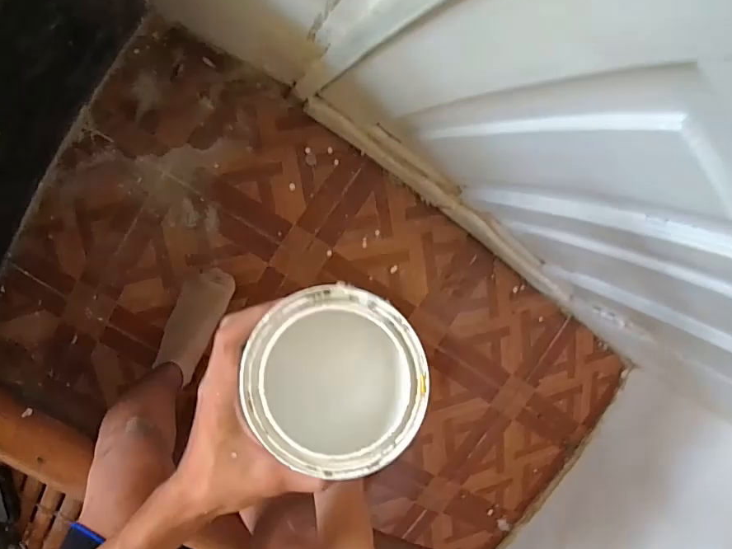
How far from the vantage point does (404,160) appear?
865 mm

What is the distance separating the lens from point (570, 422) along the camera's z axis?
3.910ft

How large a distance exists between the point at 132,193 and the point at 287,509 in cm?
60.8

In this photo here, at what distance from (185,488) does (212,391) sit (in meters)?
0.072

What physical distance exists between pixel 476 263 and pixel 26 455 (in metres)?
0.876

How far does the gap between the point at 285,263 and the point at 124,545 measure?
2.249ft

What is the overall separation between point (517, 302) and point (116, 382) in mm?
845

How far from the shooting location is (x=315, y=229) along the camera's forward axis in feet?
3.106

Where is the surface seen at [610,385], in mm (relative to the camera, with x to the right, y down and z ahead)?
(654, 275, 1214)

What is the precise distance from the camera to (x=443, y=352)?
104.8 centimetres

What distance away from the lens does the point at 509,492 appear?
3.925 feet

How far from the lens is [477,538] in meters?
1.194

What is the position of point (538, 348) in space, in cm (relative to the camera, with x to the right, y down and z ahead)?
(40.1, 16.3, 111.8)

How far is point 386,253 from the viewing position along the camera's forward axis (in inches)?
38.86

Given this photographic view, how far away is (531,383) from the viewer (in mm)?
1138

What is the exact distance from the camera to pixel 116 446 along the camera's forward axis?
45.3cm

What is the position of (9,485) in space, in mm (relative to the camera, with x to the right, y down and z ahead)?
(-559, 311, 597)
